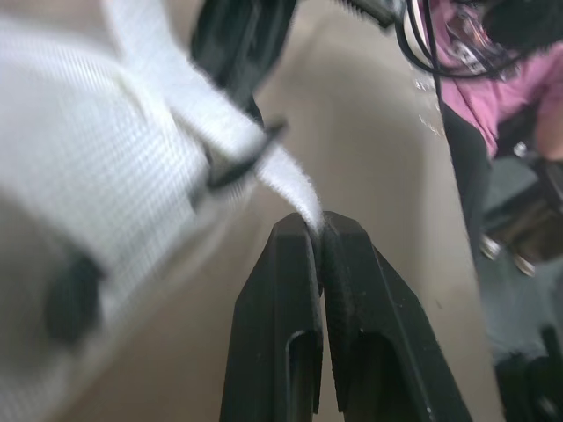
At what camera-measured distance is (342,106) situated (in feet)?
0.78

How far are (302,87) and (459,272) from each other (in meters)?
0.15

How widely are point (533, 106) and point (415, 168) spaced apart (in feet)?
2.95

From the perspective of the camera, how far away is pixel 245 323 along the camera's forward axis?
62 millimetres

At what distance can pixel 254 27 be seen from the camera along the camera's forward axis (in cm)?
10.9

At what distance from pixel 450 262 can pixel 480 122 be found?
857 millimetres

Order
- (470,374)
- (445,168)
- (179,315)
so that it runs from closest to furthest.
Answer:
(179,315) → (470,374) → (445,168)

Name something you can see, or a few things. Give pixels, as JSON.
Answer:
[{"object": "white strap", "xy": [266, 163]}]

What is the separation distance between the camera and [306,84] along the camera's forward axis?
0.23 metres

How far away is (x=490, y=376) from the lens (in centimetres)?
15.1

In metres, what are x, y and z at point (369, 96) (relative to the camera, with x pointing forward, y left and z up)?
(0.269, -0.067, 0.087)

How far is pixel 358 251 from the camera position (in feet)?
0.24

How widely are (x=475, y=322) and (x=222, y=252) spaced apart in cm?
13.0

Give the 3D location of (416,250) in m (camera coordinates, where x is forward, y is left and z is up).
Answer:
(0.181, -0.070, -0.022)

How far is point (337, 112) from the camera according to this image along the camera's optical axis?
0.23 m

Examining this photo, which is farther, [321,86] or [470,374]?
[321,86]

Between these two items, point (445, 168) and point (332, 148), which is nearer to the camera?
point (332, 148)

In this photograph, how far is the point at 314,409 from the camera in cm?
6.5
